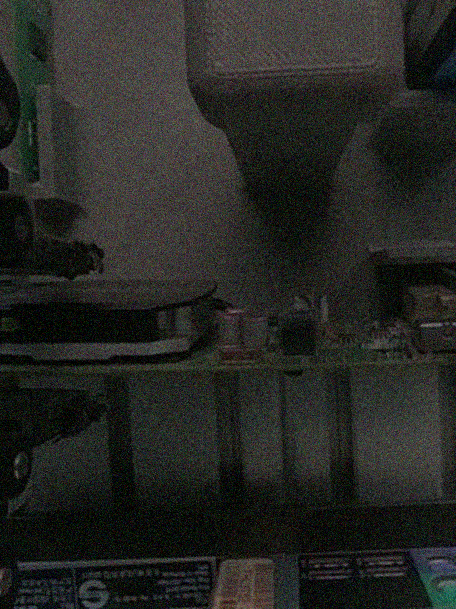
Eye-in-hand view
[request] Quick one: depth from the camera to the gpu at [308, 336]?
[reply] ~15.4 cm.
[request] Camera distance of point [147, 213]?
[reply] ~22.9 cm.
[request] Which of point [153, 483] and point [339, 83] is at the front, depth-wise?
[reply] Point [339, 83].
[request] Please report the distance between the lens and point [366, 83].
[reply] ~8.4 cm.
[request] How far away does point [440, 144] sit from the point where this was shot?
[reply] ~21.7 cm.
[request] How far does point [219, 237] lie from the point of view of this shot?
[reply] ~22.7 cm.
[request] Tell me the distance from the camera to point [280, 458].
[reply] ~23.1 cm.
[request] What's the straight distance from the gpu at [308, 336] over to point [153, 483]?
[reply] ~10.9 cm.
